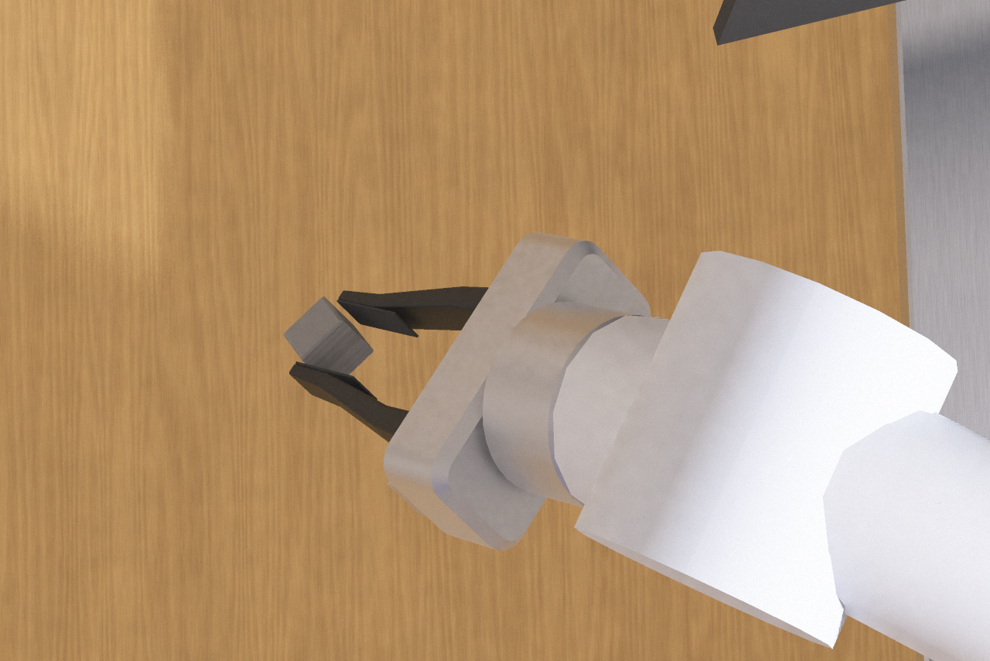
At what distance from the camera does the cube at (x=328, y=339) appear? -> I'd estimate 1.10 m.
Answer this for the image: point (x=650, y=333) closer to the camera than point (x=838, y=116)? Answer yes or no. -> Yes.
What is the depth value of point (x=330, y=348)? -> Roughly 1.10 m.
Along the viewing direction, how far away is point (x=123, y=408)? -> About 1.90 m from the camera.
